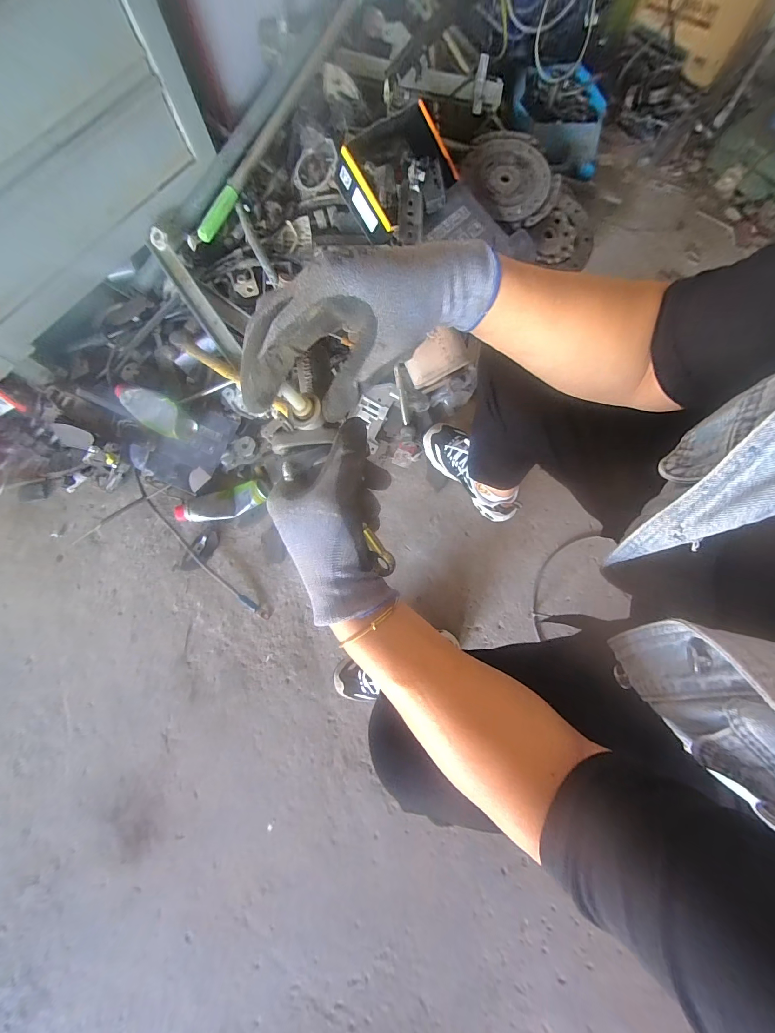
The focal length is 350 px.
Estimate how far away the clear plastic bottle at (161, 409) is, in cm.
77.2
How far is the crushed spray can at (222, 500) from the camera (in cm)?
80.5
